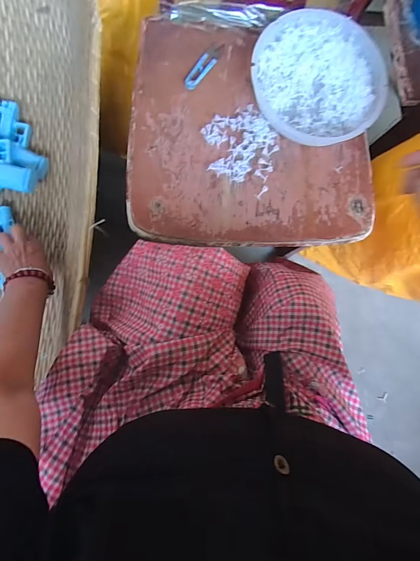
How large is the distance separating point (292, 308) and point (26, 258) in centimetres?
43.6

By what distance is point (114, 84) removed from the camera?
0.641m

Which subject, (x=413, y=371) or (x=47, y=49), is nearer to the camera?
(x=47, y=49)

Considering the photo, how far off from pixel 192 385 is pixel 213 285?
13.7 cm

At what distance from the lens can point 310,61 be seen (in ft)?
1.633

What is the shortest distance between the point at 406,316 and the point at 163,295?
827 mm

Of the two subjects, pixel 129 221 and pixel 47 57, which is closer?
pixel 129 221

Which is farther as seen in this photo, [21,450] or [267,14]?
[267,14]

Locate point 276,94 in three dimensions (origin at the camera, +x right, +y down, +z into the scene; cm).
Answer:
(11.2, -31.1, 49.3)

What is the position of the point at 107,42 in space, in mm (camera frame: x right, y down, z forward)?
(-211, -488, 605)

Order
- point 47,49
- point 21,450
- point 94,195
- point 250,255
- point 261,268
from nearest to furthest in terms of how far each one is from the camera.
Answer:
point 21,450 → point 94,195 → point 261,268 → point 47,49 → point 250,255

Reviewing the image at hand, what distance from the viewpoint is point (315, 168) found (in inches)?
19.93

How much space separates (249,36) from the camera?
0.512m

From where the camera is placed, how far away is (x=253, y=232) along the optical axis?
48.6 centimetres

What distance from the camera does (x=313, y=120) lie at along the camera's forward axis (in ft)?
1.654

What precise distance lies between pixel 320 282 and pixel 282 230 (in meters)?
0.105

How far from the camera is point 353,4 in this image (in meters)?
0.489

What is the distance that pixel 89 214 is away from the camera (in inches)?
17.38

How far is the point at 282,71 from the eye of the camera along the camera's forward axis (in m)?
0.499

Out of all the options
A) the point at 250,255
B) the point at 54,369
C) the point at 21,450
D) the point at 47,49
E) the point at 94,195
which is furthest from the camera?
the point at 250,255

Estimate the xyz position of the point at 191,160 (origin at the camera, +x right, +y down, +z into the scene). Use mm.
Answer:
(-30, -197, 484)

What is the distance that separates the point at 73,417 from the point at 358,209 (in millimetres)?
542

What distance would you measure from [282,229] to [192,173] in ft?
0.574
